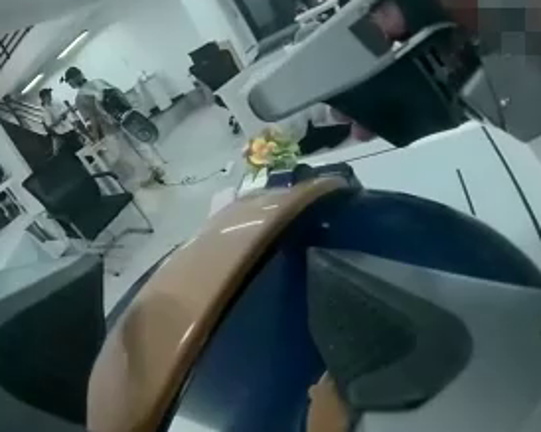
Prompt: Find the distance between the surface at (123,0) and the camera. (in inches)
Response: I'd say 148.5 inches.

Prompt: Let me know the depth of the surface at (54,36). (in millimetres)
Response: Estimated at 3479 millimetres.

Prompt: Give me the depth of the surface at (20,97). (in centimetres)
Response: 428.0 centimetres or so.

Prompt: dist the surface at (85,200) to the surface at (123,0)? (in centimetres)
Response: Approximately 402.9 centimetres.

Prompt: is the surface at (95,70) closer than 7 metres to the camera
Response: Yep

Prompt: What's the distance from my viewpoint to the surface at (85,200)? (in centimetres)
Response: Approximately 218.5 centimetres.

